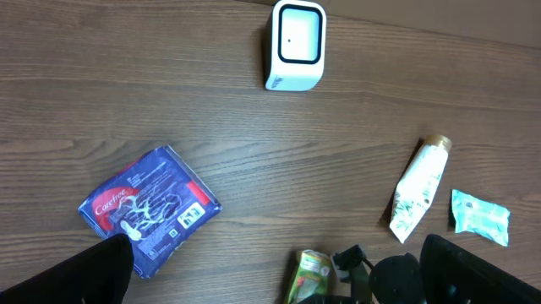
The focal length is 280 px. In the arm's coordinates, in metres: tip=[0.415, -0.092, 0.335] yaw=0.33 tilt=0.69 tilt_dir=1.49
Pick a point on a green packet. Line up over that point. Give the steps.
Green packet: pixel (310, 274)
Spot straight below the gripper: (204, 211)
Offset right in the picture ~ 0.170 m
Offset up in the picture ~ -0.102 m
Picture right, in the arm's axes = (cos(yaw), sin(yaw)) = (cos(0.33), sin(0.33)) = (0.946, 0.324)
Picture up, in the arm's axes = (-sin(yaw), cos(yaw)) = (-0.324, 0.946)
Move = offset right * picture right + offset up * picture up = 0.170 * (0.946, 0.324) + (-0.102) * (-0.324, 0.946) = (0.194, -0.041) m
Goal = tip + move = (0.415, -0.092) + (0.194, -0.041) = (0.609, -0.133) m
Length of the move = sqrt(0.194**2 + (-0.041)**2) = 0.198 m
Lined up to begin with (within 0.02 m)? 0.198 >= 0.02, so no
